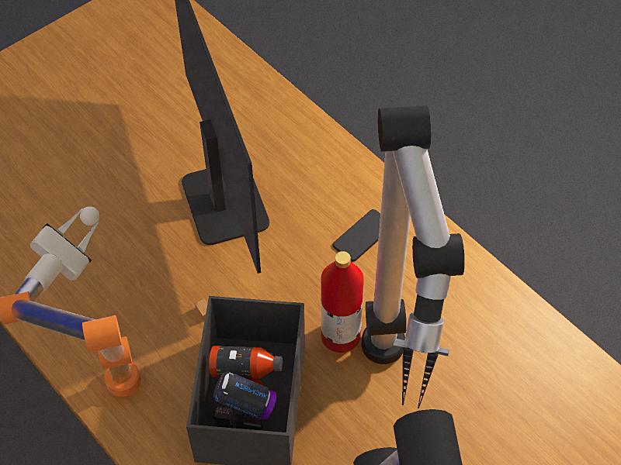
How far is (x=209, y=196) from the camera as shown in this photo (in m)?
2.647

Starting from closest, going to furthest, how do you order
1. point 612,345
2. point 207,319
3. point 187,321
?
point 207,319, point 187,321, point 612,345

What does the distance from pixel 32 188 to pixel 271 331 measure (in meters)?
0.736

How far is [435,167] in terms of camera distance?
3645 mm

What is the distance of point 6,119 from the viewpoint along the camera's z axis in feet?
9.205

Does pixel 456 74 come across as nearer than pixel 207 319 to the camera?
No

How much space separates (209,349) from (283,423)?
0.222 metres

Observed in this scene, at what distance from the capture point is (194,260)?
8.373 feet

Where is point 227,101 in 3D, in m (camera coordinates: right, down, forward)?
(-0.163, -0.257, 2.143)

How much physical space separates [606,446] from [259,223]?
927 mm

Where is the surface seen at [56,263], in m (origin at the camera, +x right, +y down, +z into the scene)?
(-0.538, 0.065, 2.321)

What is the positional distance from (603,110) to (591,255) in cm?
61.5

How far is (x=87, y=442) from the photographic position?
3090 mm

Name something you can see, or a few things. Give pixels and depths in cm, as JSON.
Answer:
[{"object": "ball", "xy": [89, 215], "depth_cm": 243.7}]

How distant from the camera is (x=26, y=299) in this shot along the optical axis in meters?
2.225

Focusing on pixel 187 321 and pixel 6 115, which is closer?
pixel 187 321

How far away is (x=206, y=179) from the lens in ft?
8.781

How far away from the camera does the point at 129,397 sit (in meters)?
2.351
